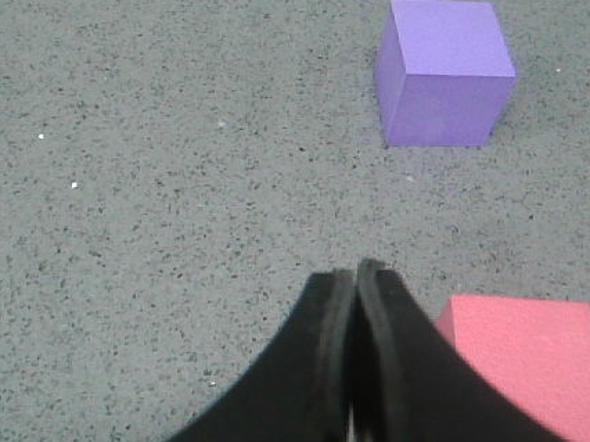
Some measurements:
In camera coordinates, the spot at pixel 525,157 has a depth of 39.4 centimetres.
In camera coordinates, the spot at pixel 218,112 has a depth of 39.6 centimetres.
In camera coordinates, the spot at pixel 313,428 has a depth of 7.2 centimetres.
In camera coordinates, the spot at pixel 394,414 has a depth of 7.6 centimetres.
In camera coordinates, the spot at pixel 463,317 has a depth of 26.9 centimetres.
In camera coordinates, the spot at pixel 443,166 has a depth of 38.5 centimetres.
